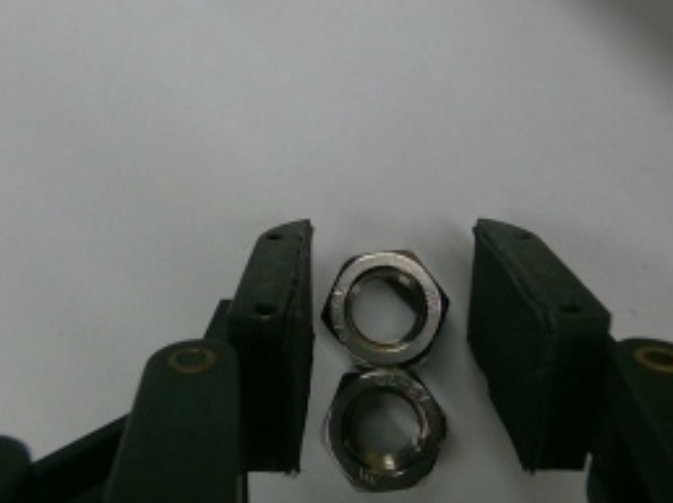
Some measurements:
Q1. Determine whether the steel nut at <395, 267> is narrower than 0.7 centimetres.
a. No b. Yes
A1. a

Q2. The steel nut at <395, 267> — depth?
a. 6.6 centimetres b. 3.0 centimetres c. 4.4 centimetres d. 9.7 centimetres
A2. d

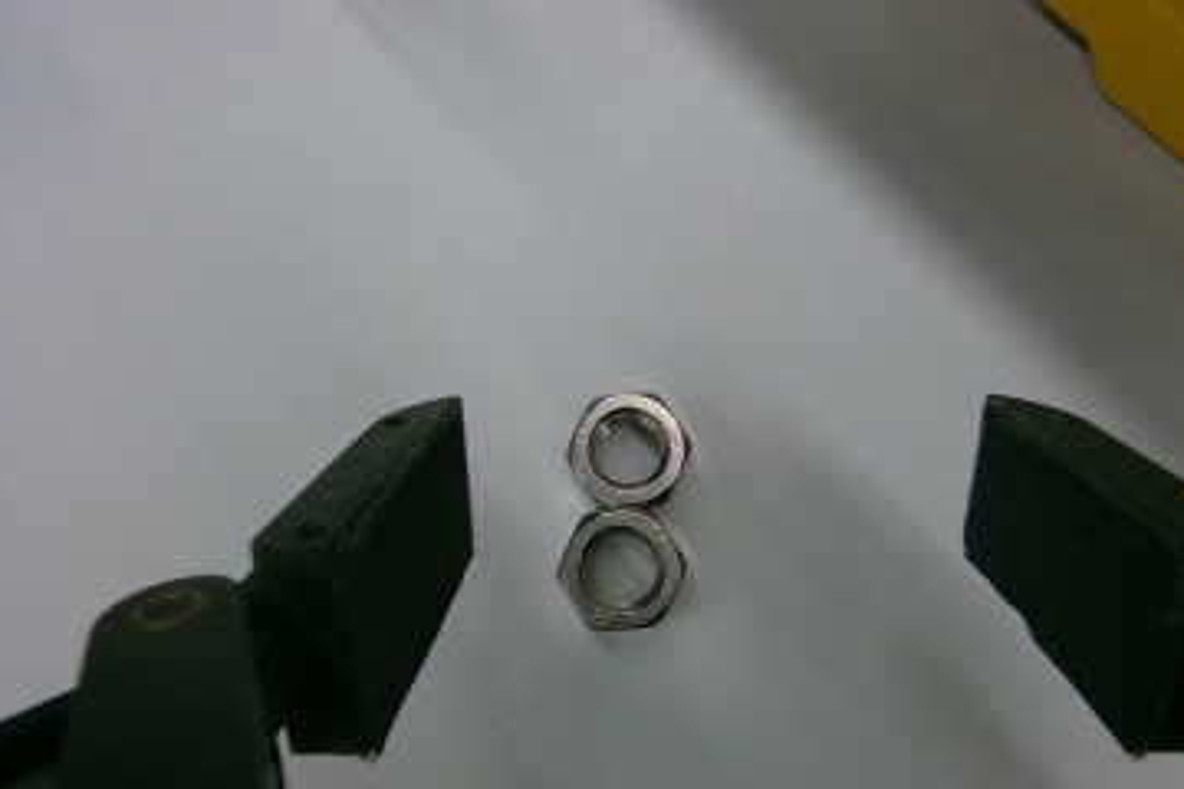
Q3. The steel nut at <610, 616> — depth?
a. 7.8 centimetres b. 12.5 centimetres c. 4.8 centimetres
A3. b

